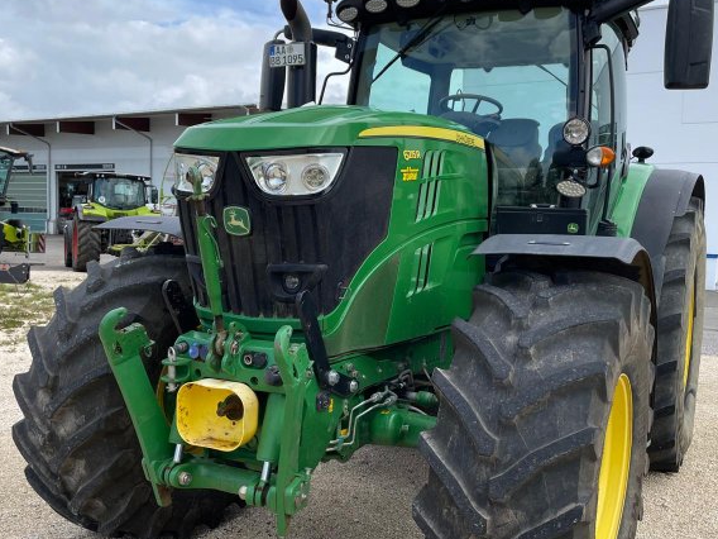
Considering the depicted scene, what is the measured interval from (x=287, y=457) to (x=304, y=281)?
61 cm

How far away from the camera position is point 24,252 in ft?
57.5

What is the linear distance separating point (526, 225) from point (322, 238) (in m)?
1.06

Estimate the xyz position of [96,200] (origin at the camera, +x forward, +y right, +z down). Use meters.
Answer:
(19.59, -6.38, -1.67)

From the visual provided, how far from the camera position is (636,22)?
4172 millimetres

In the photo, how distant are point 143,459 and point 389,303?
1.07m

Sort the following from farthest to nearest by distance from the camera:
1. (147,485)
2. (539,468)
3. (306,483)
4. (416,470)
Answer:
(416,470) → (147,485) → (306,483) → (539,468)

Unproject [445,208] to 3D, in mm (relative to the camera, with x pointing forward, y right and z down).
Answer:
(3156, 343, -242)

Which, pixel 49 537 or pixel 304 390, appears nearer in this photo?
pixel 304 390

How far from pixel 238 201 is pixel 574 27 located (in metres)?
1.84

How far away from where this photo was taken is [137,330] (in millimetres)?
2929

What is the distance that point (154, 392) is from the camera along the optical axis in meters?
3.04

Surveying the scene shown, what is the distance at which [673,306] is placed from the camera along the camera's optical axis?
13.7 feet

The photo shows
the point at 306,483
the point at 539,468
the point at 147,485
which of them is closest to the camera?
the point at 539,468

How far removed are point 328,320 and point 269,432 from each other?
17.0 inches

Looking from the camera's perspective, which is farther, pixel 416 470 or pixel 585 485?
pixel 416 470

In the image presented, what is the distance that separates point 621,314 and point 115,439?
1998mm

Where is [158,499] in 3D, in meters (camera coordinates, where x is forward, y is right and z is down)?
(2.90, -0.73, 0.84)

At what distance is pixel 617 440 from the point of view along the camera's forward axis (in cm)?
298

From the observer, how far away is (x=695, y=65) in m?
3.31

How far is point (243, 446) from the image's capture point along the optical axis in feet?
9.29

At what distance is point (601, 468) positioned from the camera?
2672 mm

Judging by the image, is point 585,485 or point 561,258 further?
point 561,258
